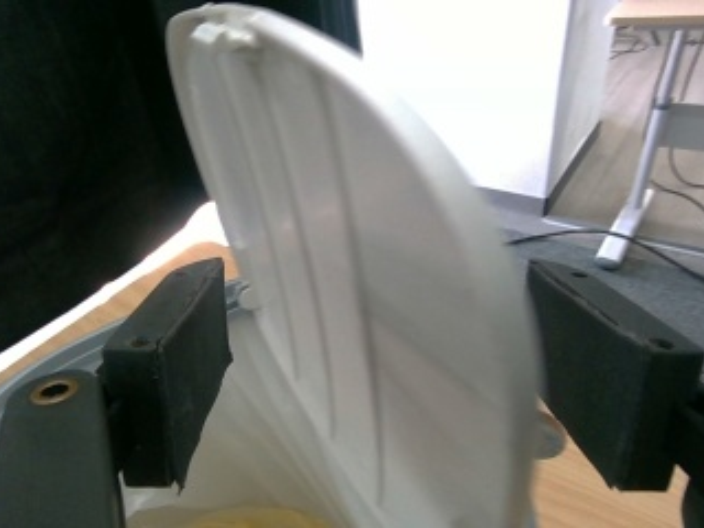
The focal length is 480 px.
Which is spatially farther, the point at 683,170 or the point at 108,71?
the point at 683,170

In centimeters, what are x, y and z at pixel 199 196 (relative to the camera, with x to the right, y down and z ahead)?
(-53.3, -23.4, 164.2)

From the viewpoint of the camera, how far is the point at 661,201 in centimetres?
175.9

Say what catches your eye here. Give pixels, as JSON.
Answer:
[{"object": "lid", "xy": [350, 273]}]

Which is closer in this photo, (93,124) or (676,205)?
(93,124)

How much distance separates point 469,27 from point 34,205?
136.9cm

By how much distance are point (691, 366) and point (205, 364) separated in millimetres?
76

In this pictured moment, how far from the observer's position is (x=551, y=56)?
1448mm

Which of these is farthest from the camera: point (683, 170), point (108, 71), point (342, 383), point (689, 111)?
point (683, 170)

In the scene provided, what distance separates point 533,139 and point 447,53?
0.405 metres

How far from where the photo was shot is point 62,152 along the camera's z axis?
47.69 inches

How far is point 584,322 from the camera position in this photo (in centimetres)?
8.2

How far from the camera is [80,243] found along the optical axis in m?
1.319

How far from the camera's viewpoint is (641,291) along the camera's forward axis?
1418 mm

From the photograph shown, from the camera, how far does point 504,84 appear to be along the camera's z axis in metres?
1.560

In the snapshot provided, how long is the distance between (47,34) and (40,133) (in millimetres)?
233

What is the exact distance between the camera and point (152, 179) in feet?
4.794

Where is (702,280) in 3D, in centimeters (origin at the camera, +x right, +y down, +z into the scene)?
(101.7, 4.8, 142.3)
